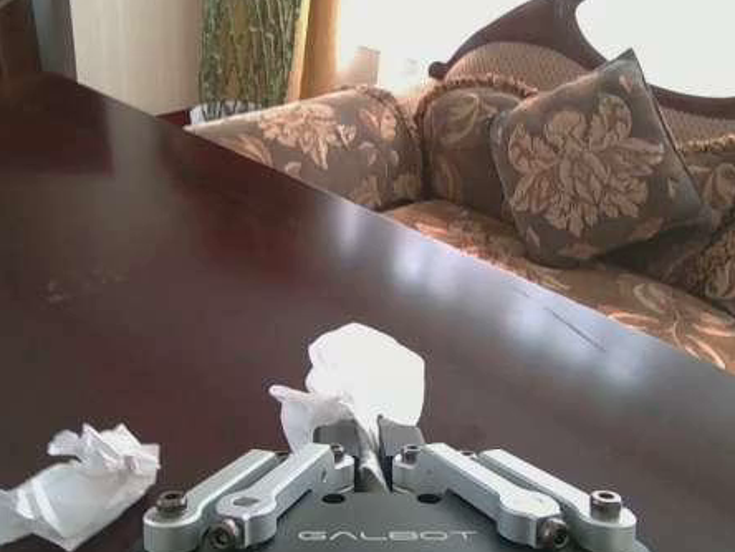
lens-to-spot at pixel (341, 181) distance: 4.4 ft
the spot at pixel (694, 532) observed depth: 0.9 ft
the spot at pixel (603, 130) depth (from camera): 4.1 ft
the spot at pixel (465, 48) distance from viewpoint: 5.6 ft
